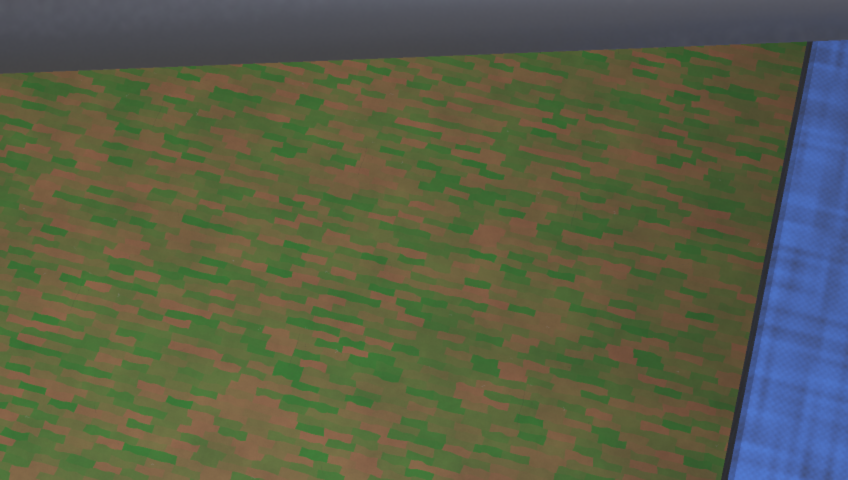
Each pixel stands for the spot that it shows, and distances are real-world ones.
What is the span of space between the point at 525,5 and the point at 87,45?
0.09 m

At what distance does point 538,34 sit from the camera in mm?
261

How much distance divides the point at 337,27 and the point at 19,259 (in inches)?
57.00

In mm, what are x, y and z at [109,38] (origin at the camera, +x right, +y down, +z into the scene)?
(-60, -38, 293)

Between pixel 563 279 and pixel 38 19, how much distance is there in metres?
1.37

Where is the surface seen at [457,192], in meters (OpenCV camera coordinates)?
(0.037, -0.052, 1.698)

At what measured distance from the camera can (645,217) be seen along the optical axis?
168.1cm

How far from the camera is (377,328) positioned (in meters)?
1.61

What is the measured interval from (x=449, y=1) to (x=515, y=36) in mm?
13

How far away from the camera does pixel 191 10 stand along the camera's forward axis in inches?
11.05

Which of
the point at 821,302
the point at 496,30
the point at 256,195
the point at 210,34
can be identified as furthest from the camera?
the point at 256,195

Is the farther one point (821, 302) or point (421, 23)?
point (821, 302)

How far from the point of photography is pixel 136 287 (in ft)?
5.38

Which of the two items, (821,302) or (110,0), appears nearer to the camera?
(110,0)

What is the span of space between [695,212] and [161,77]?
629 millimetres

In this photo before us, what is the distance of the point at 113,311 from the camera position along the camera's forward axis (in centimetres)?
162.4

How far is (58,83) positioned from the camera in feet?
5.82

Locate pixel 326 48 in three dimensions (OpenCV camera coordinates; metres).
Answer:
(-0.018, -0.035, 0.280)

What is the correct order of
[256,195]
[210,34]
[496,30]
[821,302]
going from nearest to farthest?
1. [496,30]
2. [210,34]
3. [821,302]
4. [256,195]

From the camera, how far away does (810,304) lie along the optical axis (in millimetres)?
575

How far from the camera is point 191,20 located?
283 millimetres

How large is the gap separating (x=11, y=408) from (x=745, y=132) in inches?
33.65

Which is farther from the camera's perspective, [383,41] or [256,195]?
[256,195]
